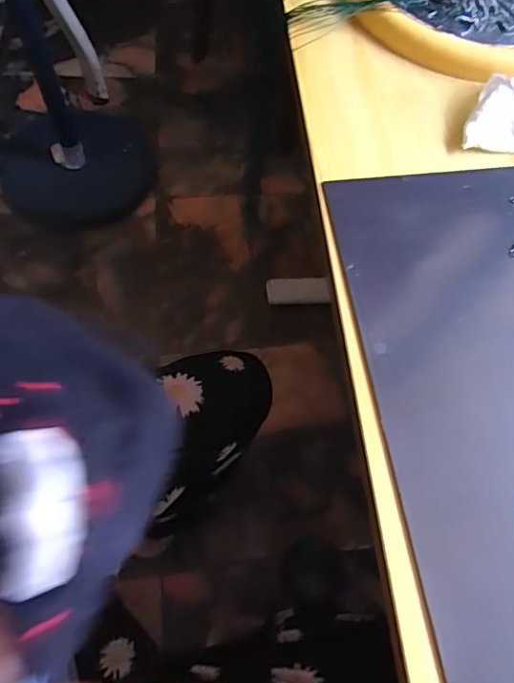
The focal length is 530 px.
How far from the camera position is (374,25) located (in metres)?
0.319

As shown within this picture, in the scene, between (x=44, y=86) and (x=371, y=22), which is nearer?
(x=371, y=22)

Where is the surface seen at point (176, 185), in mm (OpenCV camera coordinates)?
(-193, -378, 1284)

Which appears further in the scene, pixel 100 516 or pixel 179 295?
pixel 179 295

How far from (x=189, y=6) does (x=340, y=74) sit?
4.822 ft

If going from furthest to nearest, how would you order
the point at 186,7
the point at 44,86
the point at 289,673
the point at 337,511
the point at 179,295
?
the point at 186,7
the point at 44,86
the point at 179,295
the point at 337,511
the point at 289,673

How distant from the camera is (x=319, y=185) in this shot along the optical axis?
28.0 centimetres

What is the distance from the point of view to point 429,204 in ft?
0.911

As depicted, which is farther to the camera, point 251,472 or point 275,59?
point 275,59

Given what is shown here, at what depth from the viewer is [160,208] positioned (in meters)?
1.251

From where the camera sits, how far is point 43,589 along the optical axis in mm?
117

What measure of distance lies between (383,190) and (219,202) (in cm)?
103.2

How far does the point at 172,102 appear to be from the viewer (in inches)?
56.08

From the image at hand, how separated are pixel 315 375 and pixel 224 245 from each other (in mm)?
368

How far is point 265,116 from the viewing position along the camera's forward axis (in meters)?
1.370

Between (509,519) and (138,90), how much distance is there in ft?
4.888

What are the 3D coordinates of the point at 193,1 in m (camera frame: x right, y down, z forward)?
(-0.185, -0.998, 1.517)

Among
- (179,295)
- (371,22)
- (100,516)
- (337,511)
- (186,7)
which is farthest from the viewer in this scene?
(186,7)

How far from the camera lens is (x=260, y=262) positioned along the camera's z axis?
120.5cm

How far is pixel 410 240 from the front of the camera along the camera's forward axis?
0.269 m

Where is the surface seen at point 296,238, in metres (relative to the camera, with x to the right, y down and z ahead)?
(0.093, -0.242, 1.222)

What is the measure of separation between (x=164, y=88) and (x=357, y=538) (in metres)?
1.215

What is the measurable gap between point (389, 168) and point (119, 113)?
120.7 centimetres
